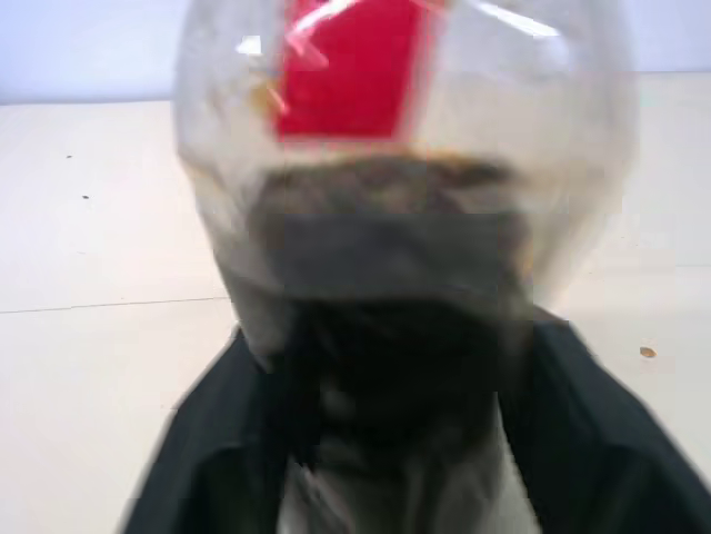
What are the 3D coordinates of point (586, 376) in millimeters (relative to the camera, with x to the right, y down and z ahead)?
(36, 16, 67)

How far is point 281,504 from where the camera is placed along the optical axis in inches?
3.00

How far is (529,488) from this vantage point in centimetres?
7.4

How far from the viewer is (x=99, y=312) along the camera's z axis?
182 millimetres

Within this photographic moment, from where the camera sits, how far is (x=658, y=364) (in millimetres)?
147

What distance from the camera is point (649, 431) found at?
0.063m

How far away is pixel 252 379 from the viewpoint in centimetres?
6.9

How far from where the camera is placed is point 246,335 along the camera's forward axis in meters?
0.074

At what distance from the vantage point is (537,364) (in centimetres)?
7.2

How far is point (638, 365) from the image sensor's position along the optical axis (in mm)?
147
